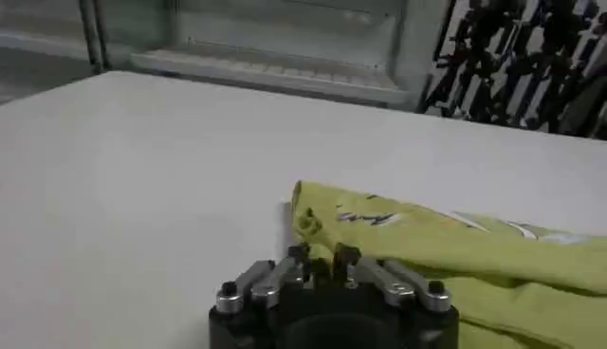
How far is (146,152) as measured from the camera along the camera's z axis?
30.3 centimetres

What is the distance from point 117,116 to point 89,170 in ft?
0.40

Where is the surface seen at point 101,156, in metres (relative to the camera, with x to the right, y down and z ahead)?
(-0.188, -0.021, 0.287)

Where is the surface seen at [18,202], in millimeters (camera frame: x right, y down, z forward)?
(-205, 17, 223)

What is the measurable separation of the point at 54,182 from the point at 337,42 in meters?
1.23

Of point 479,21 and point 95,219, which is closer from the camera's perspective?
point 95,219

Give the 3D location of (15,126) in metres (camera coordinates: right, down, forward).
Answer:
(-0.292, -0.052, 0.314)

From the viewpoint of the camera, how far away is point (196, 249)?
207 mm

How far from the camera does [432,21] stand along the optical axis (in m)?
0.86

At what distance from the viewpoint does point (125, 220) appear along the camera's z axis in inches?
8.70

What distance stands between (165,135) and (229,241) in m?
0.18

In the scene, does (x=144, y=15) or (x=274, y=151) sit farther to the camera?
(x=144, y=15)

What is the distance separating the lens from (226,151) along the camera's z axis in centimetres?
32.3

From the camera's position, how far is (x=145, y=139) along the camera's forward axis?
1.060 ft

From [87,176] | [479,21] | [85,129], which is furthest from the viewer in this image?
[479,21]

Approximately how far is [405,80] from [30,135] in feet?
3.11

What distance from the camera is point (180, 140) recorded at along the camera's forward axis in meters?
0.33

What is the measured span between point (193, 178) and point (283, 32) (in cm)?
116.8

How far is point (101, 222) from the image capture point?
21.6 cm

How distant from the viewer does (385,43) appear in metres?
1.27

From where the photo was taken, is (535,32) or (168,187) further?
(535,32)

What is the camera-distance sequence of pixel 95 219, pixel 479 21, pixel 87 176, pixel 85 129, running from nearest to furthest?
pixel 95 219, pixel 87 176, pixel 85 129, pixel 479 21

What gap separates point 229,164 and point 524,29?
1189 mm
